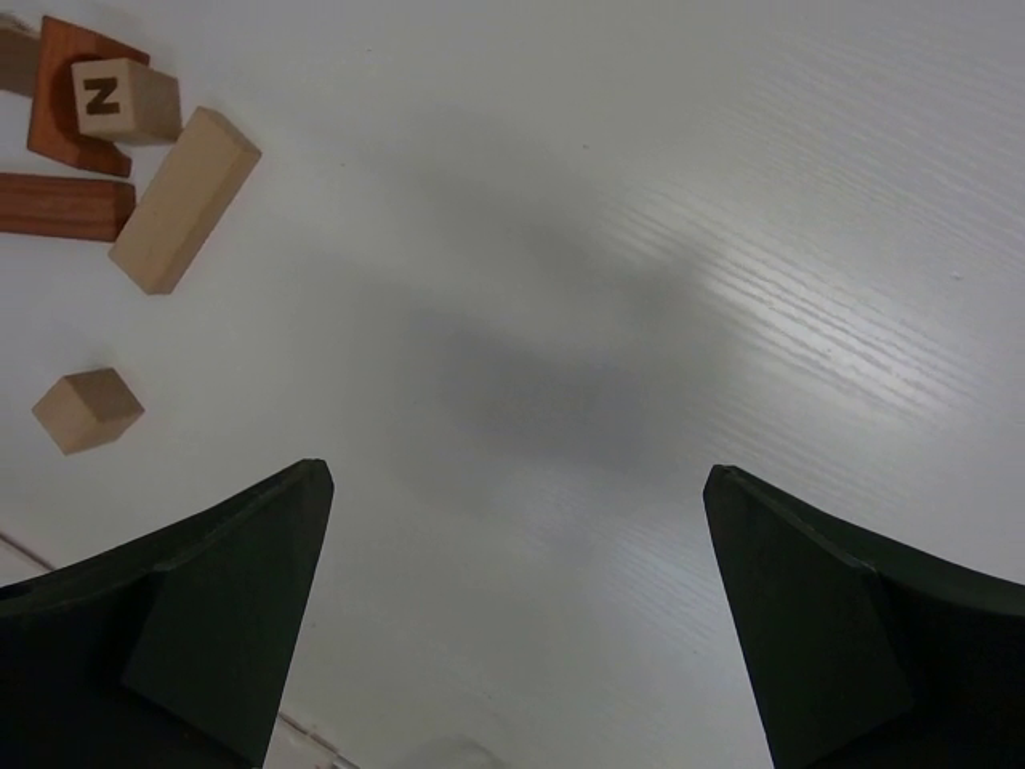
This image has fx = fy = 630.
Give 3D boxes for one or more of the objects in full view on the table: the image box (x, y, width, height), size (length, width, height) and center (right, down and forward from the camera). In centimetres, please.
1. reddish brown wooden block: [27, 16, 122, 160], [5.9, 4.2, 2.9], [-19.2, -13.0, 29.6] cm

